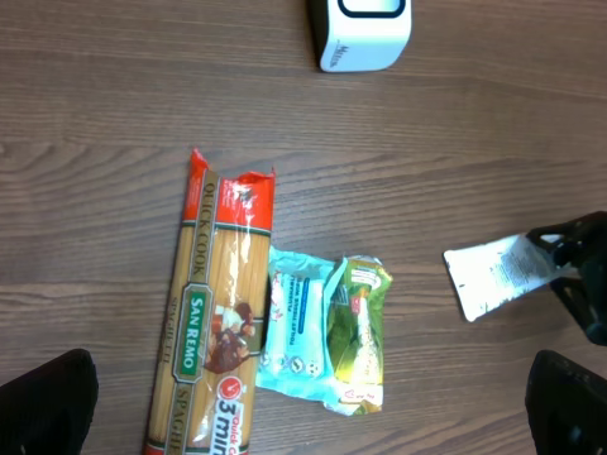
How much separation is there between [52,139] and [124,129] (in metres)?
0.061

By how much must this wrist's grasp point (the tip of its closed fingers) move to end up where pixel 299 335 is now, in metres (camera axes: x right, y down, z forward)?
(-0.003, 0.060, 0.260)

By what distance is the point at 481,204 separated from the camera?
47.0cm

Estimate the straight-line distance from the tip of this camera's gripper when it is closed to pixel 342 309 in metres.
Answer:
0.272

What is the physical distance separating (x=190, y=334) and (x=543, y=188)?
43.8 centimetres

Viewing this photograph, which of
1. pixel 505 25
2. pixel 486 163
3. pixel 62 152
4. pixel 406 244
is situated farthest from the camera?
pixel 505 25

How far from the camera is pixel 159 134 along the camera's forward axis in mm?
391

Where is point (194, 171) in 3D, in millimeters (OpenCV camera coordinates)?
(-102, -52, 383)

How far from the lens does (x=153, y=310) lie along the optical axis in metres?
0.364

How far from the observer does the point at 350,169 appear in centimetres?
43.6

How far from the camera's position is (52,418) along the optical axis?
7.9 centimetres

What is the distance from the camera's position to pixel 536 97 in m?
0.517

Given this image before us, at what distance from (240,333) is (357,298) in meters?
0.104

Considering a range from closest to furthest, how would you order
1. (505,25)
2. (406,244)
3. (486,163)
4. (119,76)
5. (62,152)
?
(62,152) → (119,76) → (406,244) → (486,163) → (505,25)

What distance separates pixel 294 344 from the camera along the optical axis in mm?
353

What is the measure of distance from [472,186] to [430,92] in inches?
4.69

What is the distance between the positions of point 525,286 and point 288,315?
0.287 metres

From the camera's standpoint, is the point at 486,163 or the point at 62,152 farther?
the point at 486,163

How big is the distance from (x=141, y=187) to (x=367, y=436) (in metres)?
0.320

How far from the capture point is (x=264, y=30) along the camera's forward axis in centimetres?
43.6

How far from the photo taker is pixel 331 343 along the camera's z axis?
0.359 meters

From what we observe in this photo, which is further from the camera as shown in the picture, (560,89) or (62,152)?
(560,89)

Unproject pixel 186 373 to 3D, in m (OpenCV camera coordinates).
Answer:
(-0.095, 0.119, 0.332)

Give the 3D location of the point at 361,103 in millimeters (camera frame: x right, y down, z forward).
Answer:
(63, -137, 452)

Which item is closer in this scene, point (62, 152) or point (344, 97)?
point (62, 152)

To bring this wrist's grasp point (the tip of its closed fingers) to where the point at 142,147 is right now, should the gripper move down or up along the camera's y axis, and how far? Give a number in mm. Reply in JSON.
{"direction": "up", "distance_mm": 109}

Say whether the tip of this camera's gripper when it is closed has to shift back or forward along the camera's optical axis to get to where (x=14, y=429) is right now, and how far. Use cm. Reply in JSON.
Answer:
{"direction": "back", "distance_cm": 2.6}
